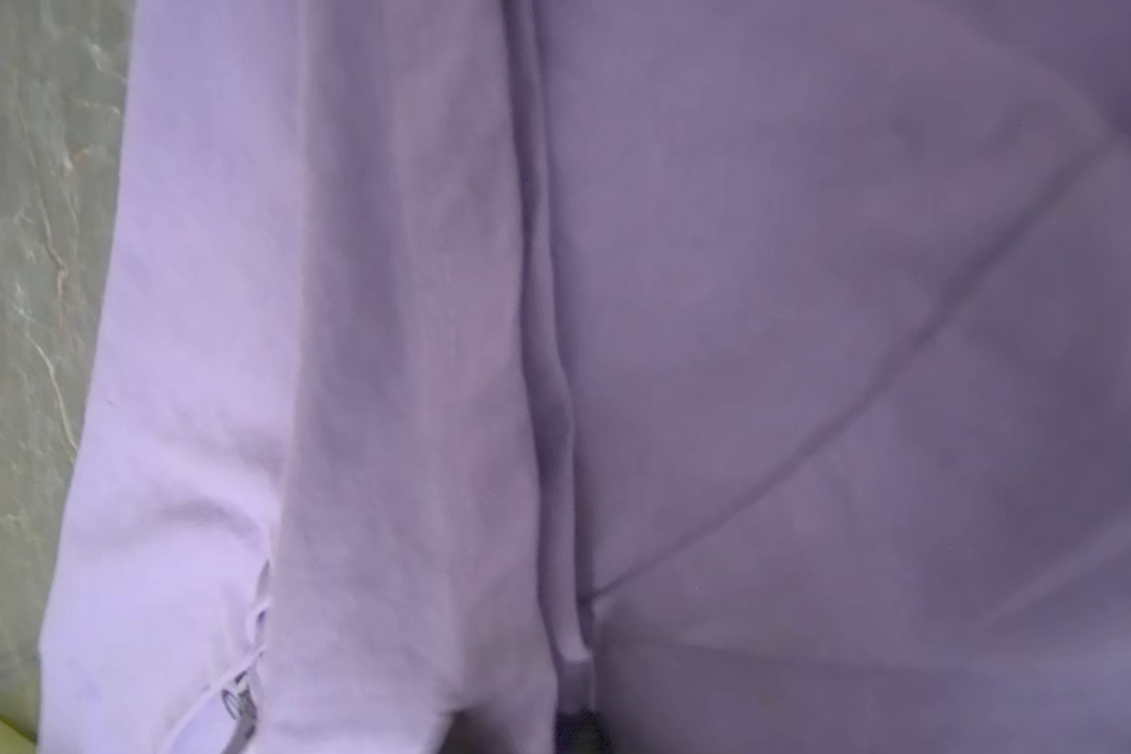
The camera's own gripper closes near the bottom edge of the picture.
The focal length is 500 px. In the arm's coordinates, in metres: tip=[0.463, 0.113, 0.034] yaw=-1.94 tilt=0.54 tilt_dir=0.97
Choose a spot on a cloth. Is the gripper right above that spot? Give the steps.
Cloth: pixel (687, 364)
Spot straight below the gripper: (520, 734)
Error right in the picture ≈ 0.019 m
Error up in the picture ≈ 0.064 m
Picture right, in the arm's axes = (cos(yaw), sin(yaw)) = (cos(-1.94), sin(-1.94)) = (-0.361, -0.933)
Picture up, in the arm's axes = (-sin(yaw), cos(yaw)) = (0.933, -0.361)
Move = error right · picture right + error up · picture up = 0.019 · (-0.361, -0.933) + 0.064 · (0.933, -0.361) = (0.053, -0.041) m
Goal = tip + move = (0.463, 0.113) + (0.053, -0.041) = (0.516, 0.072) m
Length of the move = √(0.053² + (-0.041)²) = 0.067 m
Lined up (within 0.02 m)? 0.067 ≥ 0.02, so no
